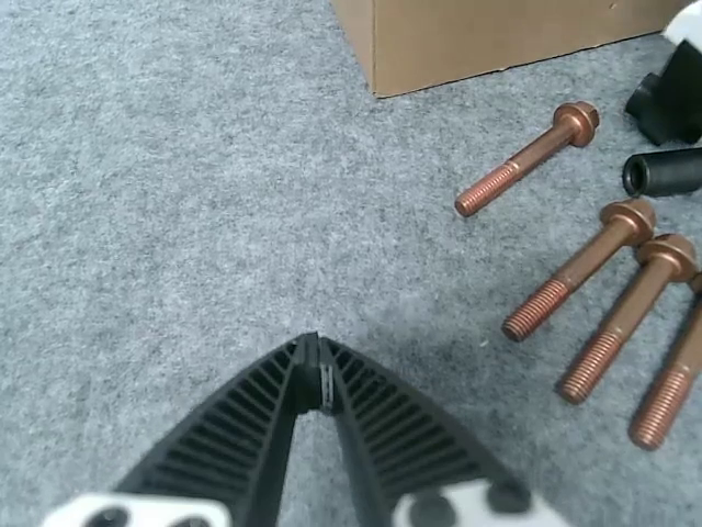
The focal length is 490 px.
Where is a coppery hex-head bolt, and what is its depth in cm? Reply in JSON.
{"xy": [576, 120], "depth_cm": 21.5}
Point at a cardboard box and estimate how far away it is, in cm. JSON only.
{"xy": [412, 44], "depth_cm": 22.2}
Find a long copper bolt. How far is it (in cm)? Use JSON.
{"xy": [654, 419], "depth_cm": 16.0}
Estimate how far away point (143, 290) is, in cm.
19.9
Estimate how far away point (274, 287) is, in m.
0.20
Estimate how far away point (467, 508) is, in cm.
7.3
